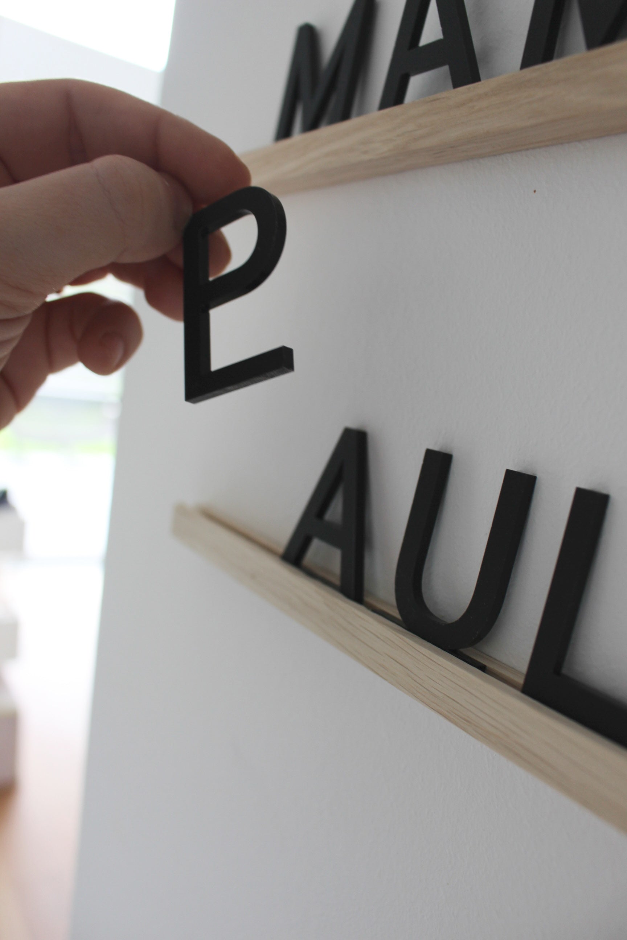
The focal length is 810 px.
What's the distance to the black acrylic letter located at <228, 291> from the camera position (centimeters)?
~22.3 cm

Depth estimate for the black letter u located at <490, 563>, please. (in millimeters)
~203 mm

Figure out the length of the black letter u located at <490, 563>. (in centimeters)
~4.8 cm

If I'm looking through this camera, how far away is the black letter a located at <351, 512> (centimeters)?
~24.3 cm

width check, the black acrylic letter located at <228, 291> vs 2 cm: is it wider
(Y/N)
Y

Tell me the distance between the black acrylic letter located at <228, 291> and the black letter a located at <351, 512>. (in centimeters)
~7.4 cm

